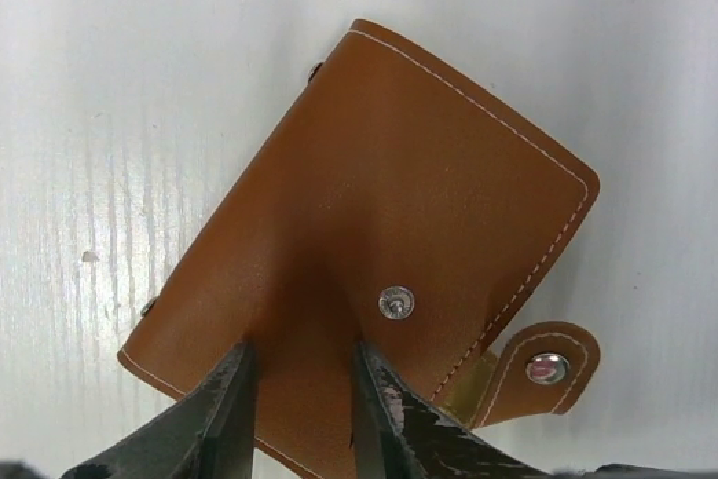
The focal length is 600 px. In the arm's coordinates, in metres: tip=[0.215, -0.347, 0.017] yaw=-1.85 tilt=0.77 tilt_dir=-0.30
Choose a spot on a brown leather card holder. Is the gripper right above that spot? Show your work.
Brown leather card holder: pixel (385, 236)
Spot straight below the gripper: (304, 354)
Gap right in the image ≈ 0.021 m
Gap up in the image ≈ 0.030 m
Image right, in the arm's axes = (cos(yaw), sin(yaw)) = (cos(-1.85), sin(-1.85)) = (-0.276, -0.961)
Image up, in the arm's axes = (-sin(yaw), cos(yaw)) = (0.961, -0.276)
Move = gap right · image right + gap up · image up = 0.021 · (-0.276, -0.961) + 0.030 · (0.961, -0.276) = (0.023, -0.028) m
New position = tip + move = (0.215, -0.347) + (0.023, -0.028) = (0.238, -0.375) m
Distance to move = √(0.023² + (-0.028)²) = 0.036 m
Lined up (within 0.02 m)? 0.036 ≥ 0.02, so no
